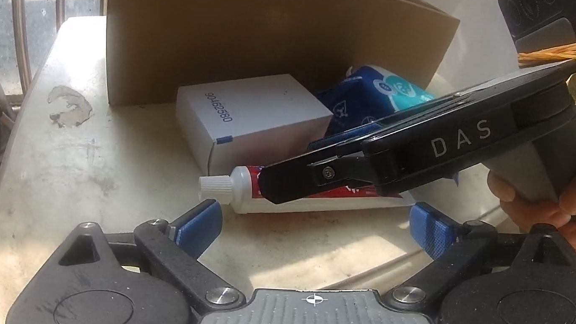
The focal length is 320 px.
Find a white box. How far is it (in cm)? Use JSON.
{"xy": [255, 120], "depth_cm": 18.9}
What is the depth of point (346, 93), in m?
0.24
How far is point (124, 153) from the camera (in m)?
0.17
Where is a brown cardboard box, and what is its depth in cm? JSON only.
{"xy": [201, 7], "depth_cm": 18.7}
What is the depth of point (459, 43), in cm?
72.4
